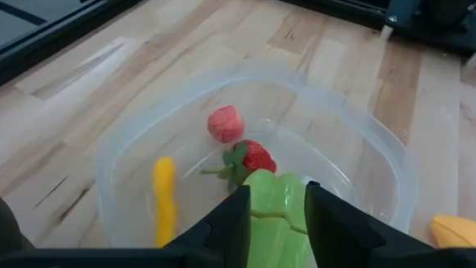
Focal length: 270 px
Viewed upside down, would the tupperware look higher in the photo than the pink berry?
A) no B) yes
B
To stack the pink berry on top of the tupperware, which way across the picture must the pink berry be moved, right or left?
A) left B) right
B
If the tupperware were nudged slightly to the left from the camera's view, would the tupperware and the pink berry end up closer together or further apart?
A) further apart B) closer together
B
